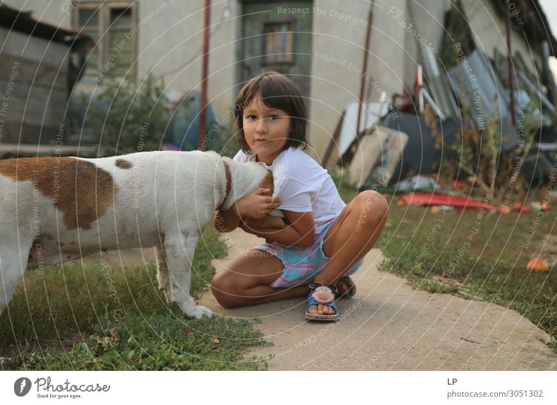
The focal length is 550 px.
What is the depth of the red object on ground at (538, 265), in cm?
368.4
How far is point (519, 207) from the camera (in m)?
6.312
